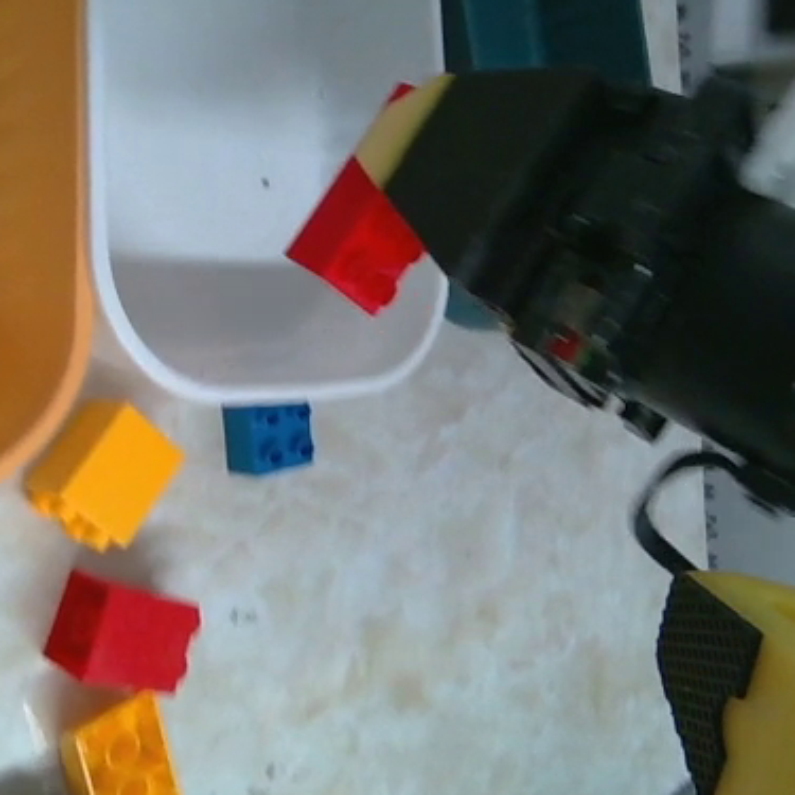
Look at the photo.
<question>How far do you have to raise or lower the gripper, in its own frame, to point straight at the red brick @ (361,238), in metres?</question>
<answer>The up/down move of the end effector in its own frame that lines it up with the red brick @ (361,238) is 0.021 metres down.</answer>
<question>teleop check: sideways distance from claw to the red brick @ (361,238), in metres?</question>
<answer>Roughly 0.014 metres to the right for the red brick @ (361,238).</answer>
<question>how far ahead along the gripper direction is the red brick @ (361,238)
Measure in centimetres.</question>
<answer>16.5 centimetres.</answer>
